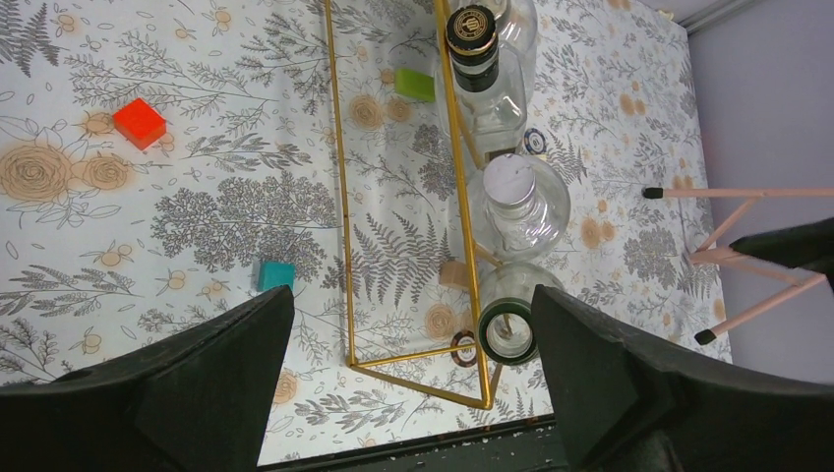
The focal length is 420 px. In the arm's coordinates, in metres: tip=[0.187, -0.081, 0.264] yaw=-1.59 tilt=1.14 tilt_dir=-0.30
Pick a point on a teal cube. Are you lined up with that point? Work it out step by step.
Teal cube: at (273, 272)
Spot straight below the gripper: (262, 310)
Offset right in the picture ≈ 0.002 m
Offset up in the picture ≈ 0.030 m
Picture right, in the arm's axes = (cos(yaw), sin(yaw)) = (cos(-1.59), sin(-1.59)) = (-0.019, -1.000)
Picture up, in the arm's axes = (-sin(yaw), cos(yaw)) = (1.000, -0.019)
Move = offset right × picture right + offset up × picture up = 0.002 × (-0.019, -1.000) + 0.030 × (1.000, -0.019) = (0.030, -0.003) m
New position = tip + move = (0.187, -0.081) + (0.030, -0.003) = (0.217, -0.084) m
Distance to move = √(0.030² + (-0.003)²) = 0.030 m
Lined up (within 0.02 m)? 0.030 ≥ 0.02, so no
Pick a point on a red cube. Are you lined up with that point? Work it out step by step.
Red cube: at (137, 120)
Spot straight below the gripper: (262, 310)
Offset right in the picture ≈ -0.106 m
Offset up in the picture ≈ 0.140 m
Picture right, in the arm's axes = (cos(yaw), sin(yaw)) = (cos(-1.59), sin(-1.59)) = (-0.019, -1.000)
Picture up, in the arm's axes = (-sin(yaw), cos(yaw)) = (1.000, -0.019)
Move = offset right × picture right + offset up × picture up = -0.106 × (-0.019, -1.000) + 0.140 × (1.000, -0.019) = (0.142, 0.103) m
New position = tip + move = (0.187, -0.081) + (0.142, 0.103) = (0.329, 0.022) m
Distance to move = √(0.142² + 0.103²) = 0.175 m
Lined up (within 0.02 m)? 0.175 ≥ 0.02, so no
